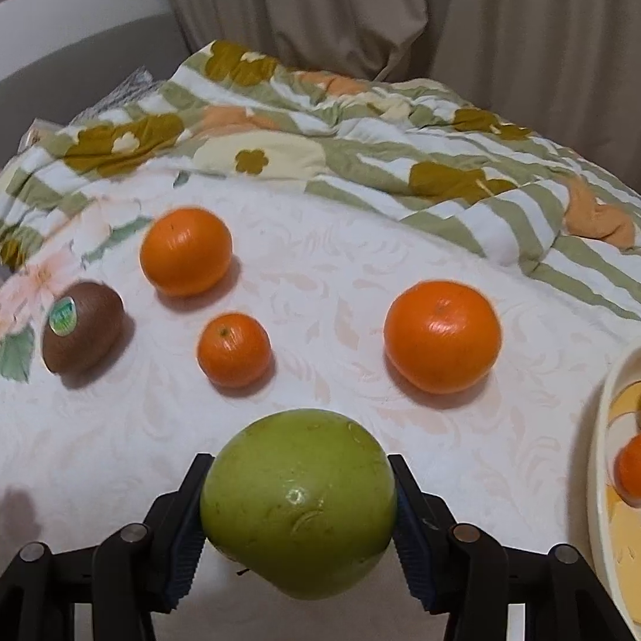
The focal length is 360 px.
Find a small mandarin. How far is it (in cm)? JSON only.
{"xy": [234, 350], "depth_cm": 16.6}
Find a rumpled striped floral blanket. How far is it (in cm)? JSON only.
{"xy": [354, 144], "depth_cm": 63.6}
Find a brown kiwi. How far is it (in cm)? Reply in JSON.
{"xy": [83, 337], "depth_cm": 17.7}
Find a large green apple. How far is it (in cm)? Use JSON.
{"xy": [298, 509], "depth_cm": 7.5}
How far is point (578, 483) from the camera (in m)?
0.141
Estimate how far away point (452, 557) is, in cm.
6.7
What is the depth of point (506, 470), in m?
0.152
